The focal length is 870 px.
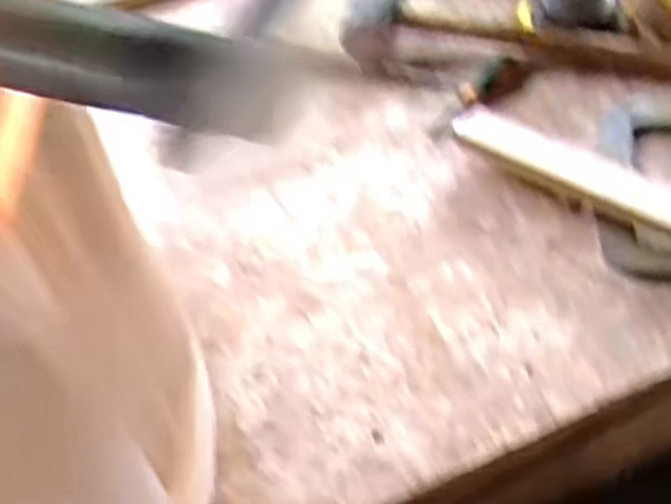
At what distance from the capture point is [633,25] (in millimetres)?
902

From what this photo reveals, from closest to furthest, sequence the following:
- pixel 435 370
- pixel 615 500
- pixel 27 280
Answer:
pixel 27 280
pixel 435 370
pixel 615 500

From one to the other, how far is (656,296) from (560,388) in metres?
0.116

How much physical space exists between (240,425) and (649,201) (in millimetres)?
411

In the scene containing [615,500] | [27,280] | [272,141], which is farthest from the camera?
[615,500]

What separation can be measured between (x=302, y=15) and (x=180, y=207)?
27.1 centimetres

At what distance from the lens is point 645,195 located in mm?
783

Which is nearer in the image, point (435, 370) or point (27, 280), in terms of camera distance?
point (27, 280)

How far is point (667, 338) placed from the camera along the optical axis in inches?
27.44

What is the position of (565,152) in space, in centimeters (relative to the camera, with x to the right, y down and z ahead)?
(21.5, -9.3, 81.1)

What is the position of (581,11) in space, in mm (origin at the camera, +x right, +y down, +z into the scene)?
(250, -244, 886)

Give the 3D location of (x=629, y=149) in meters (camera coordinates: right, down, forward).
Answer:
(0.276, -0.097, 0.814)

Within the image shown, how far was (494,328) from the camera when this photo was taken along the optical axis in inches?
28.77

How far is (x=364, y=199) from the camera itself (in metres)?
0.817

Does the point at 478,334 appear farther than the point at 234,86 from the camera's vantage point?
No

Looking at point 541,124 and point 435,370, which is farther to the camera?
point 541,124

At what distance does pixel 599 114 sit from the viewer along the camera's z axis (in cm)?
84.4

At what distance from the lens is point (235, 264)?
0.789 meters

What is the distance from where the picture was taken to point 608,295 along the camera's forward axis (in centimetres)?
73.4

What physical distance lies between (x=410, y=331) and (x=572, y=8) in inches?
15.15

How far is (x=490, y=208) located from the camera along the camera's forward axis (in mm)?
800

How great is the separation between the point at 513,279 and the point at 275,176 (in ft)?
0.805

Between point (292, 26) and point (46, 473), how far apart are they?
2.052ft
